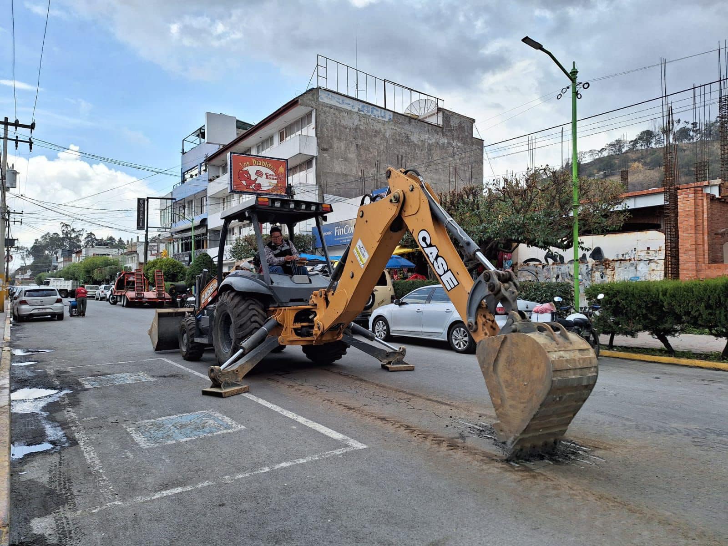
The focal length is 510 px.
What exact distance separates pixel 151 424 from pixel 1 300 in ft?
88.1

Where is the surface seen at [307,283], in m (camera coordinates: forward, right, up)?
(8.36, -0.93, -0.17)

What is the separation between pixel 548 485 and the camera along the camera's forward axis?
12.8 feet

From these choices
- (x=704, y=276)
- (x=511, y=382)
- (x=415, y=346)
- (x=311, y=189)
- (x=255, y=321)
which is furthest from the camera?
(x=311, y=189)

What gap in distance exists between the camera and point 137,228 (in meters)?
56.8

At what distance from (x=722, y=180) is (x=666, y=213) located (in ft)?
9.21

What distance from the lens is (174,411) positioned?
6.27 m

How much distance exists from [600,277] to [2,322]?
23.5 metres

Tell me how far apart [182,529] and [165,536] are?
11 cm

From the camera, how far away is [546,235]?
16.6 m

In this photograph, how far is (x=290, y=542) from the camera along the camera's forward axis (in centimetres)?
317

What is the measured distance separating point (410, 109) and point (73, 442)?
128 ft

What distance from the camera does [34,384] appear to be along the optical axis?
8242 millimetres

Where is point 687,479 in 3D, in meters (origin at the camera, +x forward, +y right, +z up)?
(4.06, 2.57, -1.64)

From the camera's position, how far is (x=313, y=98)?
3362 centimetres

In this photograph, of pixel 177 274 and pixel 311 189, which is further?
pixel 177 274

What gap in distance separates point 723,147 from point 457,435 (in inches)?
841

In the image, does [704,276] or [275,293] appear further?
[704,276]

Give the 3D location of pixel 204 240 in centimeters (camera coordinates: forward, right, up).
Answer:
(5138, -1598, 331)

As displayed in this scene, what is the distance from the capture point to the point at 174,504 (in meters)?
3.72

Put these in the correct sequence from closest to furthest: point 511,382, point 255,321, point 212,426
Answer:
point 511,382 → point 212,426 → point 255,321

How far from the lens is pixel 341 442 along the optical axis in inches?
195

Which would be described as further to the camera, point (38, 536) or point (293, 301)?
point (293, 301)
